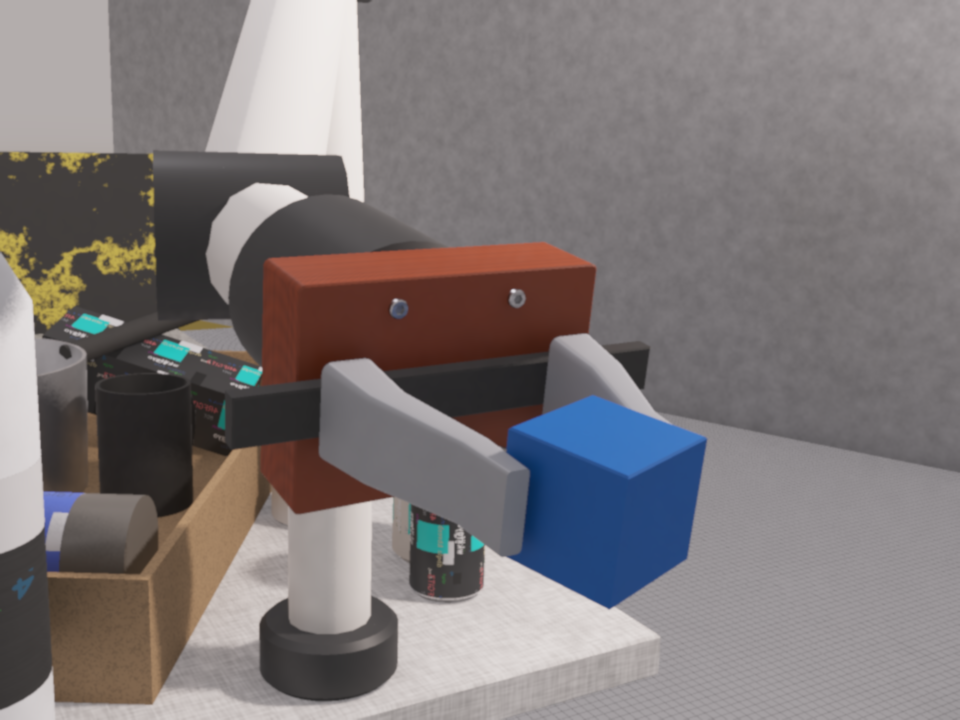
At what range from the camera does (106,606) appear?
0.594 metres

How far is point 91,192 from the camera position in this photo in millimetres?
1598

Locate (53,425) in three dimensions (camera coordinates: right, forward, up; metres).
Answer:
(-0.346, 0.879, -0.053)

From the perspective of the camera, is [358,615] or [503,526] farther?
[358,615]

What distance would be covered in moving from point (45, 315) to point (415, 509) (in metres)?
1.057

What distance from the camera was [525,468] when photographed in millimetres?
215

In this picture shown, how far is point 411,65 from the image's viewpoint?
14.885 ft

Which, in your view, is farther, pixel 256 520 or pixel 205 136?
pixel 205 136

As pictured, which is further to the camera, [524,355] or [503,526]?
[524,355]

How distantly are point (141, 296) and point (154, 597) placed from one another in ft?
3.733

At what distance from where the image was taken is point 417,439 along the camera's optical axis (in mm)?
233

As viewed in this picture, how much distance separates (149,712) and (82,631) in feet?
0.191

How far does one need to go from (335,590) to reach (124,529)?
0.156 meters

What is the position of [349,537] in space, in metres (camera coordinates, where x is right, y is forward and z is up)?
(-0.074, 0.615, -0.101)

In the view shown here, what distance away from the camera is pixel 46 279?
5.218ft

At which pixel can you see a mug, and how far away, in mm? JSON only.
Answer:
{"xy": [147, 438], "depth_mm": 864}

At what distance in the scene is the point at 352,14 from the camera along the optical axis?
624 millimetres

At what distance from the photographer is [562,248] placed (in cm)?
422.9
